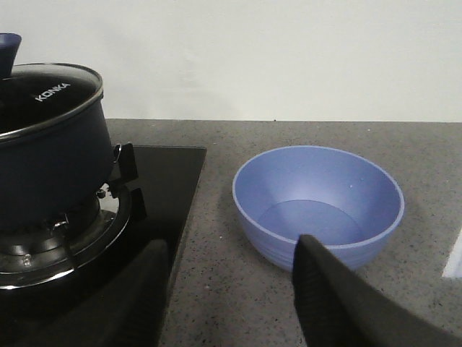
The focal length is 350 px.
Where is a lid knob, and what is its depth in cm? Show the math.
Pixel: (10, 41)
Opposite edges: (10, 33), (10, 75)
Size in pixels = 75 - 33 = 42 px
Actual size ≈ 3.6 cm
Distance = focal length * actual size / size in pixels = 350 * 3.6 / 42 = 30.0 cm
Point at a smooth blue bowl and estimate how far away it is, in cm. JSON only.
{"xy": [326, 193], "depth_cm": 39.1}
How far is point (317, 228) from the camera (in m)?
0.367
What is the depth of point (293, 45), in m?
0.549
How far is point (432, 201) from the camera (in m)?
0.415
